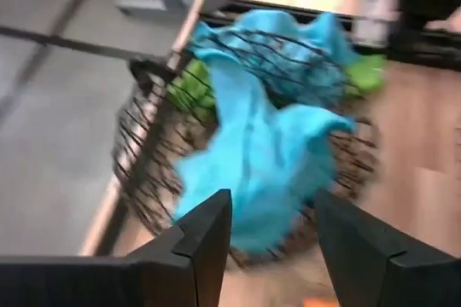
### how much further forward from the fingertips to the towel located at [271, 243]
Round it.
Roughly 15 cm ahead of the tips.

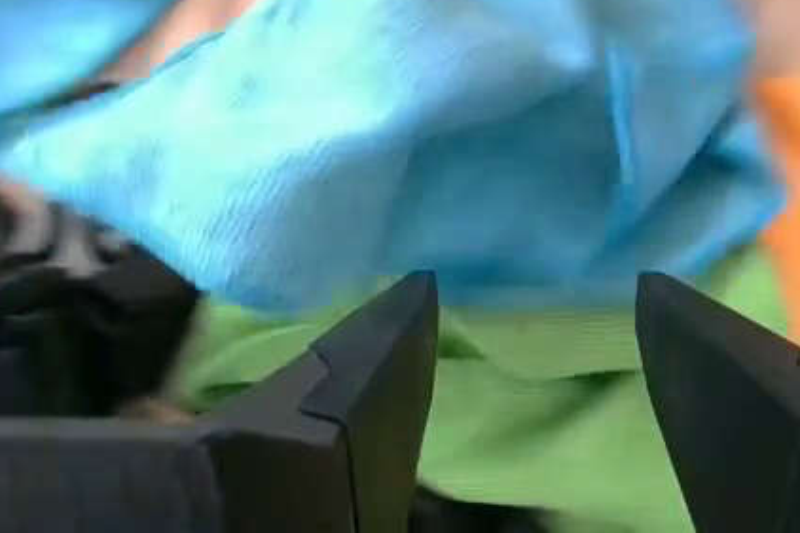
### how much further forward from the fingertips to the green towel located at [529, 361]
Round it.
Roughly 7 cm ahead of the tips.

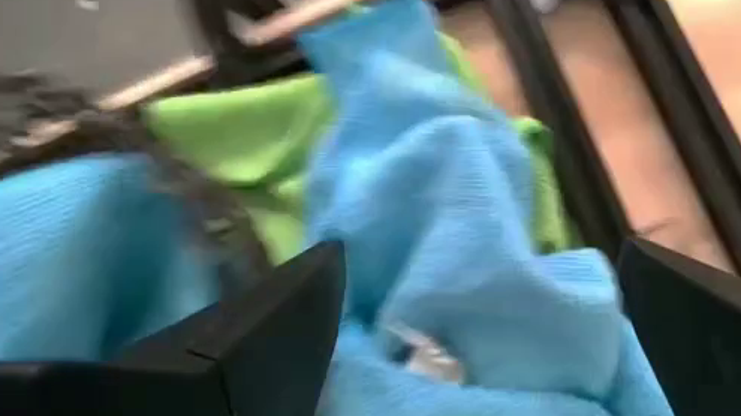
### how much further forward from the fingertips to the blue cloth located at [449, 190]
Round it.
Roughly 6 cm ahead of the tips.

